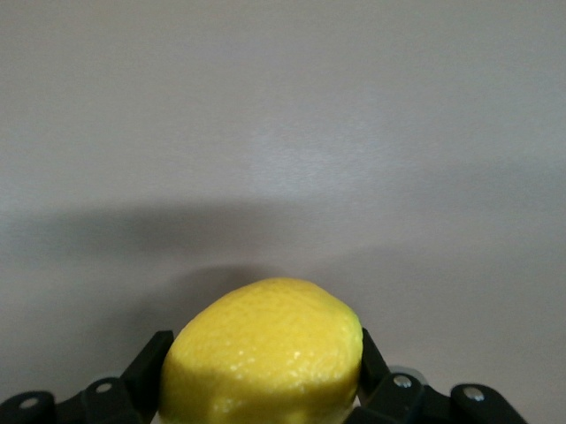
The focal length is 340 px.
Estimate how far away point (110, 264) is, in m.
0.19
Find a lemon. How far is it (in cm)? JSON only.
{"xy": [270, 355], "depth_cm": 11.4}
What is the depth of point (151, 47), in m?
0.19
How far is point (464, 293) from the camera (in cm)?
21.0
